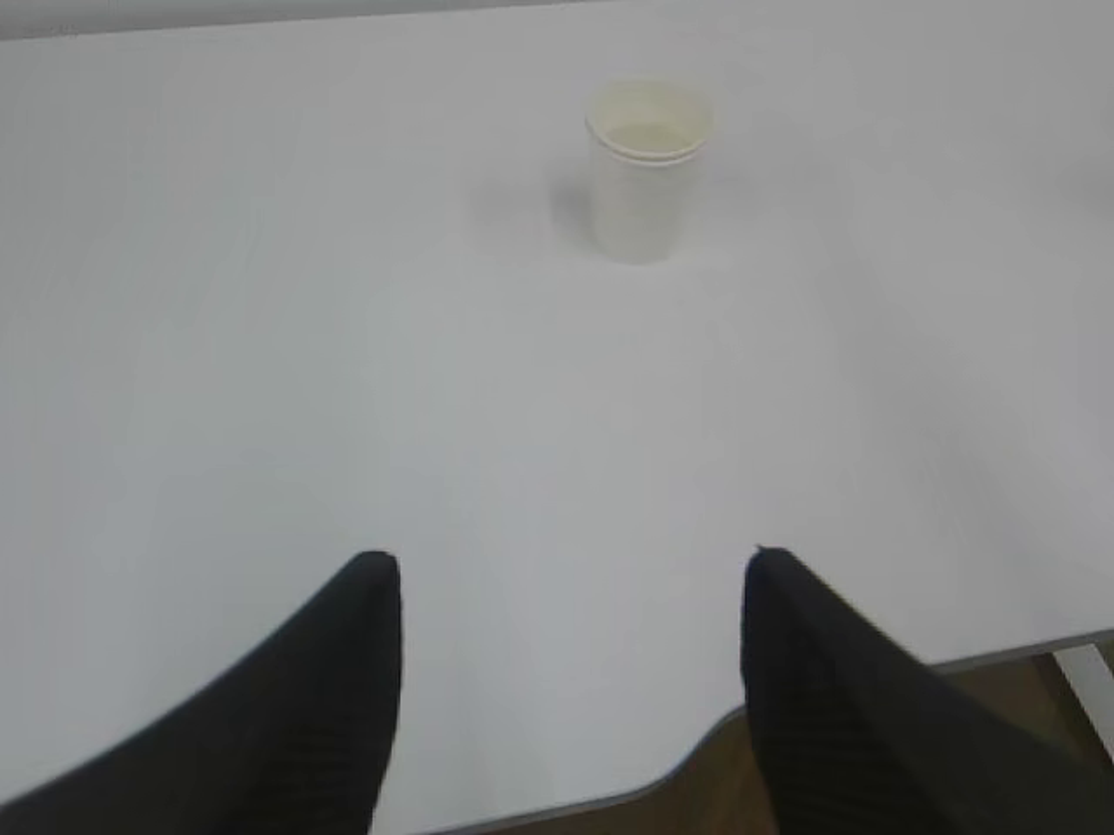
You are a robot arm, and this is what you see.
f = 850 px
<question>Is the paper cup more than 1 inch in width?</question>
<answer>yes</answer>
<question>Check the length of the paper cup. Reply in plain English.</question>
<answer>Looks like 3.9 inches.</answer>
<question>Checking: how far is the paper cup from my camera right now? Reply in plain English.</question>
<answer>Estimated at 18.9 inches.</answer>
